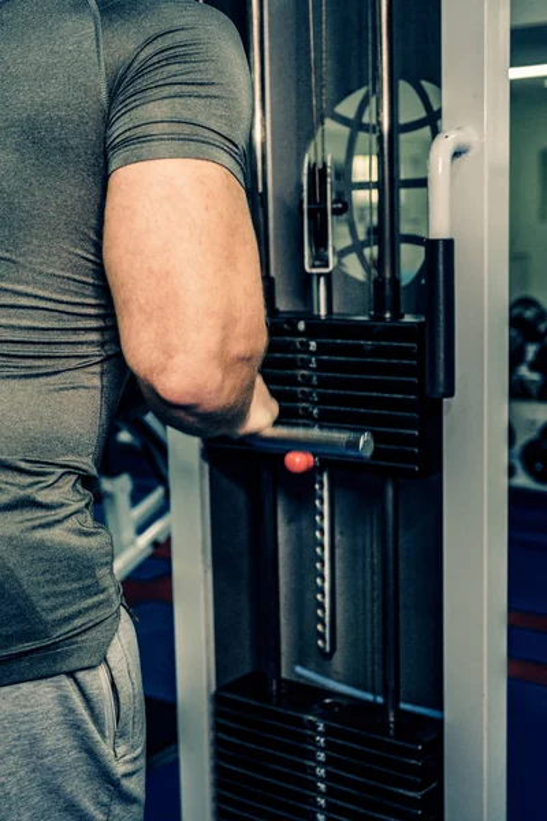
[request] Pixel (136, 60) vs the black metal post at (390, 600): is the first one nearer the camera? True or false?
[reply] true
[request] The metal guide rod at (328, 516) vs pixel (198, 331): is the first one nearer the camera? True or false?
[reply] false
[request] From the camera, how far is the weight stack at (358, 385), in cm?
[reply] 210
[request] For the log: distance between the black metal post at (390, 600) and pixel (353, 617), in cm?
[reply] 19
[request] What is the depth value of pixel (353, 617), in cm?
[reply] 233
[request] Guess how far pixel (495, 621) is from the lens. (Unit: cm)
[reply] 207
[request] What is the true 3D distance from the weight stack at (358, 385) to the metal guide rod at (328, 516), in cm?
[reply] 24
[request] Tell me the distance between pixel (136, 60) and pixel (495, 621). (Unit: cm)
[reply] 93
